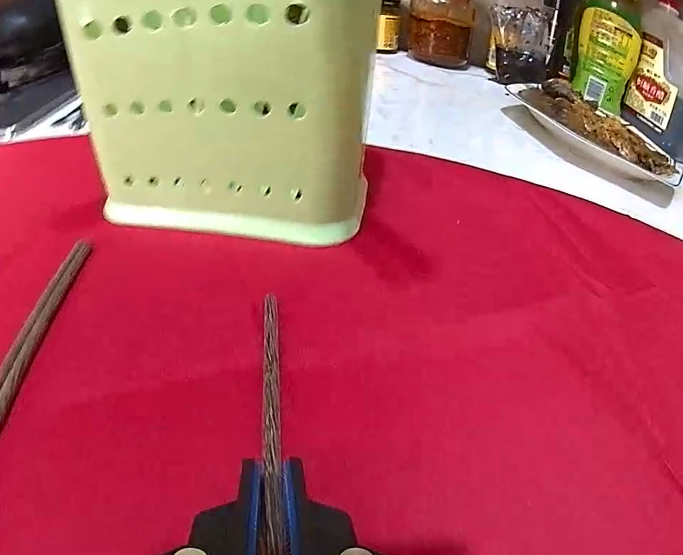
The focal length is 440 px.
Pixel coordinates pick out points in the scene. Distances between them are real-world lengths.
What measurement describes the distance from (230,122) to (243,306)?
8.0 cm

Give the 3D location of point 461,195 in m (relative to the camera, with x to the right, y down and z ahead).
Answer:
(0.076, -0.053, 0.264)

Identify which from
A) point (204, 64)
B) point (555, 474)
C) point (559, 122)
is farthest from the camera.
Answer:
point (559, 122)

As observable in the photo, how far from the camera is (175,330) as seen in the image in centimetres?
16.2

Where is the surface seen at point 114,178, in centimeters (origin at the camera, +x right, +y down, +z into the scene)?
(-11.4, -5.7, 20.2)

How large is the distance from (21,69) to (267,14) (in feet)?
1.72

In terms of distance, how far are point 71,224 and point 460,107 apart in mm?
379

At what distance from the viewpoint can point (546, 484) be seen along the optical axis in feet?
0.42

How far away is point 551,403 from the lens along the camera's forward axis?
15.5cm

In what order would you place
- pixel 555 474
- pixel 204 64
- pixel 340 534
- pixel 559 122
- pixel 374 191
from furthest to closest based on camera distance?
pixel 559 122
pixel 374 191
pixel 204 64
pixel 555 474
pixel 340 534

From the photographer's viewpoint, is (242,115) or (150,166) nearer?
(242,115)

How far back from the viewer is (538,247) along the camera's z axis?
23.4 cm

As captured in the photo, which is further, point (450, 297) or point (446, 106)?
point (446, 106)

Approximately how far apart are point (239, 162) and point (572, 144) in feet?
1.06

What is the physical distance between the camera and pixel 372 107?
38.6 centimetres

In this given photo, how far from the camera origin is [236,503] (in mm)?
85

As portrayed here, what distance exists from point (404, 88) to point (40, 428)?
1.506 ft

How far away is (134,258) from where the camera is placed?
0.19 m

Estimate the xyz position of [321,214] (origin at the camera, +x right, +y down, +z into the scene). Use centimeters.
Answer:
(-0.9, -3.0, 20.4)

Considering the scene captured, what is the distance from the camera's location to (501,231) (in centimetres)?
23.9

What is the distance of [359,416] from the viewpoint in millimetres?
143

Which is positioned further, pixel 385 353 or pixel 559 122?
pixel 559 122

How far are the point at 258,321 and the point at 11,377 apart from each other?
0.340 ft
